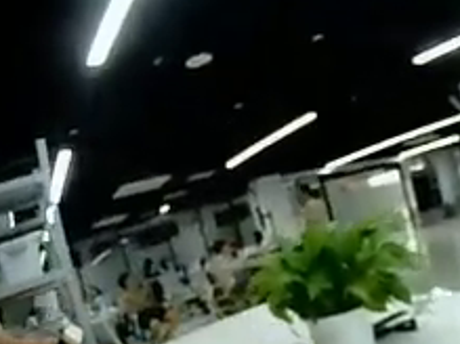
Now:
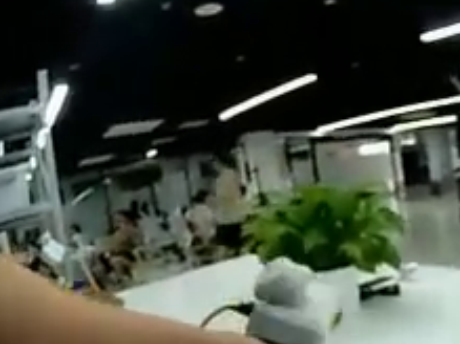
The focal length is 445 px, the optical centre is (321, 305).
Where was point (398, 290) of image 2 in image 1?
[414, 324]
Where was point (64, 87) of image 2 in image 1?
[67, 152]
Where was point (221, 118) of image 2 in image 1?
[228, 167]
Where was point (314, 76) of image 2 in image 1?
[313, 114]
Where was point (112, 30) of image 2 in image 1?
[106, 91]
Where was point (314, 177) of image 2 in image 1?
[327, 214]
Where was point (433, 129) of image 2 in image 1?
[439, 151]
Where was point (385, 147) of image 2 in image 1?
[395, 176]
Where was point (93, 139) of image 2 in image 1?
[104, 201]
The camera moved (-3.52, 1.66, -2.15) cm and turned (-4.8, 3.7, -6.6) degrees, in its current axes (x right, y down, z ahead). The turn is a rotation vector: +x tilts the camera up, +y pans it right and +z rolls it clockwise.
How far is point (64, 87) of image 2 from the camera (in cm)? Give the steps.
Same point in image 1: (67, 152)
Lens distortion: too large to triangulate
Depth ≈ 356.6 cm
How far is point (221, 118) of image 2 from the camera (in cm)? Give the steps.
Same point in image 1: (228, 167)
Lens distortion: too large to triangulate
Depth ≈ 552.6 cm
